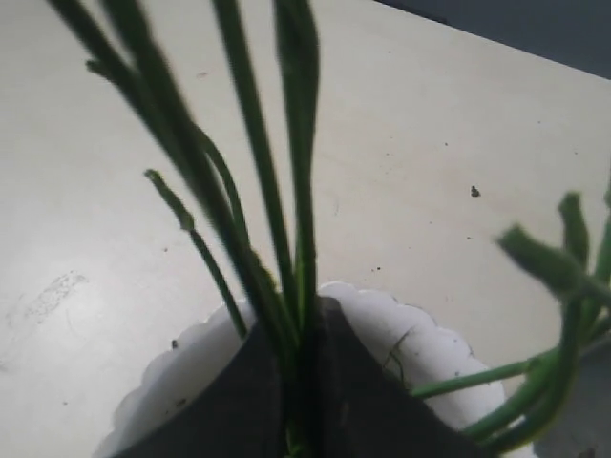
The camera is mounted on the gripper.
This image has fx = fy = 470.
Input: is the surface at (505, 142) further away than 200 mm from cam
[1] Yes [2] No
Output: 1
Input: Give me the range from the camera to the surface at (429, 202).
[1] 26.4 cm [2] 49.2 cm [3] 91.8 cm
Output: 1
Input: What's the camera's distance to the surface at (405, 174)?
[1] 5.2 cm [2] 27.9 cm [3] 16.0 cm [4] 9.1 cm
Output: 2
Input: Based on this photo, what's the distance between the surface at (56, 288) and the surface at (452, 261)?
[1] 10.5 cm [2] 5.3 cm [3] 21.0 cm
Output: 3
